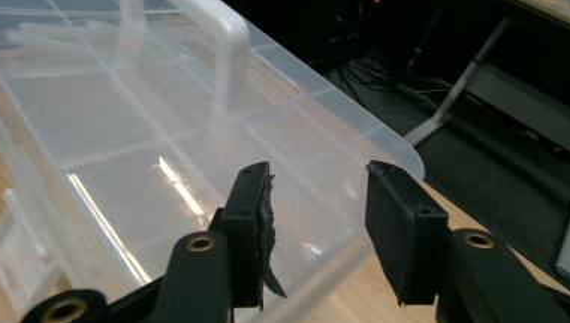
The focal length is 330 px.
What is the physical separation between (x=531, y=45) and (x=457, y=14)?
392 mm

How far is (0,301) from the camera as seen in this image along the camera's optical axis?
0.263 metres

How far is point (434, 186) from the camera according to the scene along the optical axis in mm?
1370

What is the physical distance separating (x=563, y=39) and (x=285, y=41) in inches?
48.38

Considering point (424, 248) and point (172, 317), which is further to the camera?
point (424, 248)

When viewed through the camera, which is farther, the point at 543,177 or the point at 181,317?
the point at 543,177

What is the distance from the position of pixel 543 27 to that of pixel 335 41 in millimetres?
1057

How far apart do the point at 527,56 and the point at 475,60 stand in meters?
0.279

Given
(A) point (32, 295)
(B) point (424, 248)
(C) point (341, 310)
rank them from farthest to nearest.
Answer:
(C) point (341, 310)
(A) point (32, 295)
(B) point (424, 248)

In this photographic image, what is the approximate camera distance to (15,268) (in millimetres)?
232

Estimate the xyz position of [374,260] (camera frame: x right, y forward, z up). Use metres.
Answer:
(0.098, 0.351, -0.109)

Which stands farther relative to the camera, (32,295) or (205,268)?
(32,295)

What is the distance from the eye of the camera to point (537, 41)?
1.387 meters

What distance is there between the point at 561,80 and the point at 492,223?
71.6 cm

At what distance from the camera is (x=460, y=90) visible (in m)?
1.483

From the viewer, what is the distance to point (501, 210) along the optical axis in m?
1.351

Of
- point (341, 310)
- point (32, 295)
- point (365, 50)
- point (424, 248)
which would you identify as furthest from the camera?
point (365, 50)

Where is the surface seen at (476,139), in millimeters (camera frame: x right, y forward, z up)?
(991, 1651, 112)

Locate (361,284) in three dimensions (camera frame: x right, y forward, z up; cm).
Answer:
(7.8, 33.0, -12.7)

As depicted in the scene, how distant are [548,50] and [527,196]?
64.7 centimetres

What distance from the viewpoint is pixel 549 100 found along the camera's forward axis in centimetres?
131.8

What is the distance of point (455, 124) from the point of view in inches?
67.01

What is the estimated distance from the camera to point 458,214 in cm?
41.9
